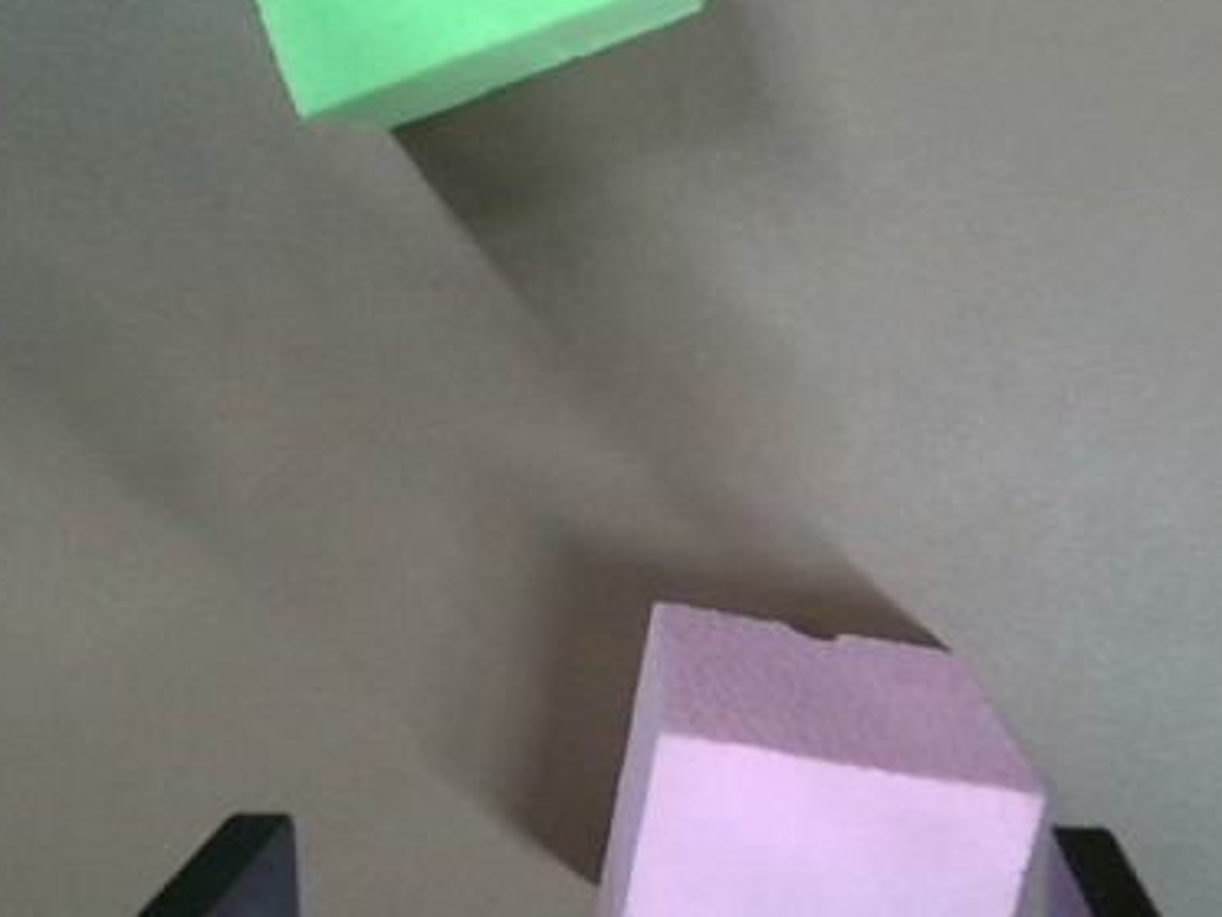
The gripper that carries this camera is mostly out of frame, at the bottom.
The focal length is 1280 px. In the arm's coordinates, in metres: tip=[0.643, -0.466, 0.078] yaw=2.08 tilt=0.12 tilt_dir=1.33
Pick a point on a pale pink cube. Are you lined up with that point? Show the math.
Pale pink cube: at (826, 816)
Spot straight below the gripper: (668, 810)
Gap right in the picture ≈ 0.023 m
Gap up in the picture ≈ -0.002 m
Picture right, in the arm's axes = (cos(yaw), sin(yaw)) = (cos(2.08), sin(2.08)) = (-0.487, 0.873)
Picture up, in the arm's axes = (-sin(yaw), cos(yaw)) = (-0.873, -0.487)
Move = gap right · picture right + gap up · picture up = 0.023 · (-0.487, 0.873) + (-0.002) · (-0.873, -0.487) = (-0.009, 0.021) m
New position = tip + move = (0.643, -0.466) + (-0.009, 0.021) = (0.634, -0.445) m
Length of the move = √((-0.009)² + 0.021²) = 0.023 m
Lined up (within 0.02 m)? 0.023 ≥ 0.02, so no
